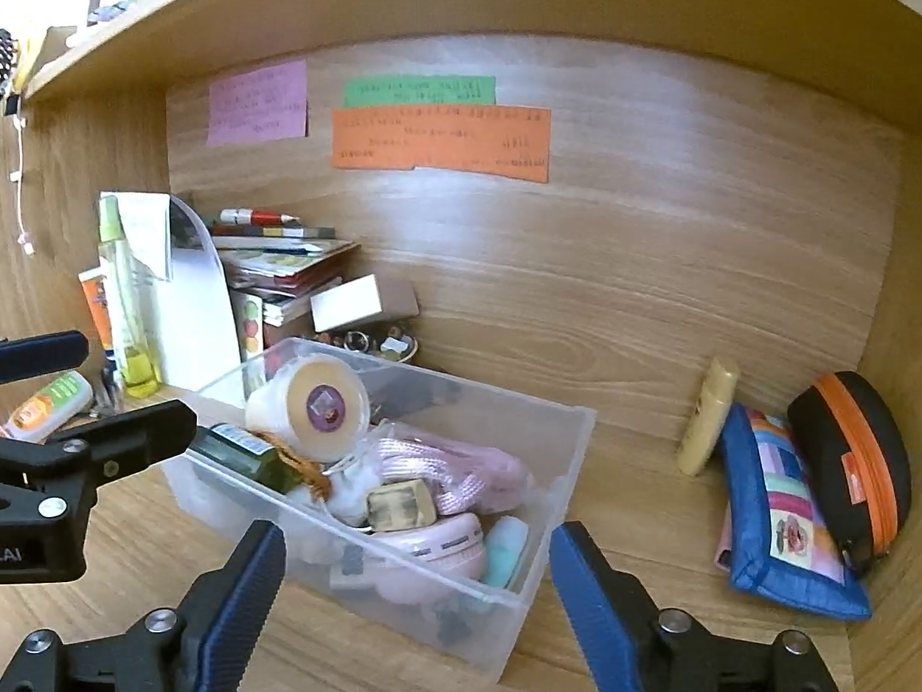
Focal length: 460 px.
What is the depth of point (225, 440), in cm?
25.4
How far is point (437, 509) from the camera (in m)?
0.23
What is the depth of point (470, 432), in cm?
33.3
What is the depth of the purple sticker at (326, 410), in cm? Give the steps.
Real span ≈ 2.9 cm
Opposite edges: (326, 385), (326, 432)
Span in pixels = 432 - 385 = 47 px
Distance = focal length · real span / span in pixels = 460 · 2.9 / 47 = 28.4 cm
